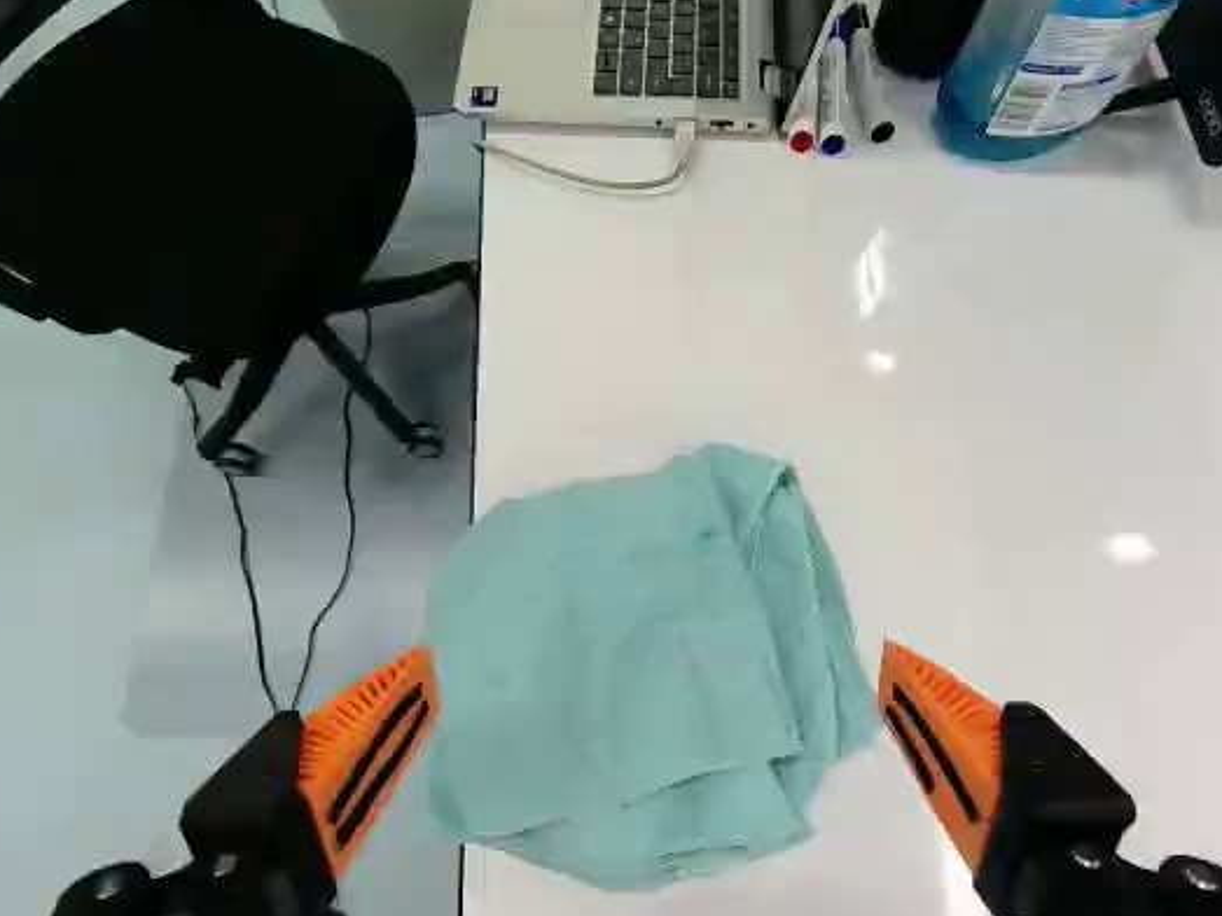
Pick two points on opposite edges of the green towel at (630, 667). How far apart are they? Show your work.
Physical size ≈ 20.8 cm
Endpoints: (581, 483), (686, 874)
Apparent size = √((686 - 581)² + (874 - 483)²) = 405 px
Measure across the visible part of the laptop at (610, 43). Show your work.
Physical size ≈ 22.1 cm
Endpoints: (466, 43), (772, 43)
Apparent size = 772 - 466 = 306 px
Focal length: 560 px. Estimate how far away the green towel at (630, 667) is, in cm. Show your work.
Depth = focal length × physical size / apparent size = 560 × 20.8 / 405 = 28.8 cm
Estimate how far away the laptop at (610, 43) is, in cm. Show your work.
Depth = focal length × physical size / apparent size = 560 × 22.1 / 306 = 40.4 cm
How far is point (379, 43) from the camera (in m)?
1.21
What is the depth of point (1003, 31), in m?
0.32
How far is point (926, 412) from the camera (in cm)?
34.3
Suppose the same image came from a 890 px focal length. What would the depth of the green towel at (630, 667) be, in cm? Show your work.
Depth = focal length × physical size / apparent size = 890 × 20.8 / 405 = 45.7 cm
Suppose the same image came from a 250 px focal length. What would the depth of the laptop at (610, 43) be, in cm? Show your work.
Depth = focal length × physical size / apparent size = 250 × 22.1 / 306 = 18.1 cm
